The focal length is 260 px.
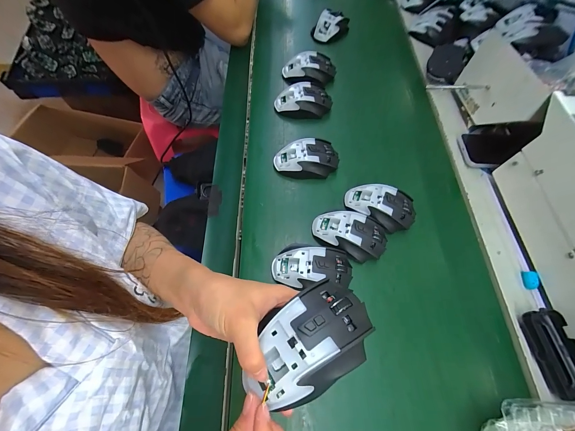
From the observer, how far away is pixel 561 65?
43.9 cm

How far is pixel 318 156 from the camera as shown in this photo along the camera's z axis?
45.7cm

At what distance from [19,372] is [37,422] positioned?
0.119 feet

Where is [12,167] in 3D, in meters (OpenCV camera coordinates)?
(-0.217, -0.038, 0.204)

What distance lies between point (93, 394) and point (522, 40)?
0.87 m

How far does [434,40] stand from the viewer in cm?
65.5

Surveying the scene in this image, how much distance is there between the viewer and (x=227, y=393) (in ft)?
1.06

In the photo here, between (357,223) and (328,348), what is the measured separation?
0.23m

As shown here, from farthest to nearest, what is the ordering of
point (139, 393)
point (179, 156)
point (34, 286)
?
point (179, 156)
point (139, 393)
point (34, 286)

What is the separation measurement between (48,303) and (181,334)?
0.664 feet

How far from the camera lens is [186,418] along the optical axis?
308mm

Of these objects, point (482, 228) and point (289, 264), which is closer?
point (289, 264)

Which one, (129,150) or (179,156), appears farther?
(129,150)

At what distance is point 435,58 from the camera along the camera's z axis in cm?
58.2

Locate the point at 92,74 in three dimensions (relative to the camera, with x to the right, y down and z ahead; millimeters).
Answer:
(-899, -650, 1196)

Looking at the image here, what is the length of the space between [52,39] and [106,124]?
41.2 cm

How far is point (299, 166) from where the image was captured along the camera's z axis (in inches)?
17.80

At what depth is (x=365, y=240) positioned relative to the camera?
15.45 inches

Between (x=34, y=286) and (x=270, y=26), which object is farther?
(x=270, y=26)

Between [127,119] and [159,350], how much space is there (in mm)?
1408

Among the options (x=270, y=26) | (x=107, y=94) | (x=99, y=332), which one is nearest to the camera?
(x=99, y=332)

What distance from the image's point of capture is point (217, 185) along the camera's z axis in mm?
453

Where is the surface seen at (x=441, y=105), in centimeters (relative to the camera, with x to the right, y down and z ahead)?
(34.7, -24.8, 58.2)
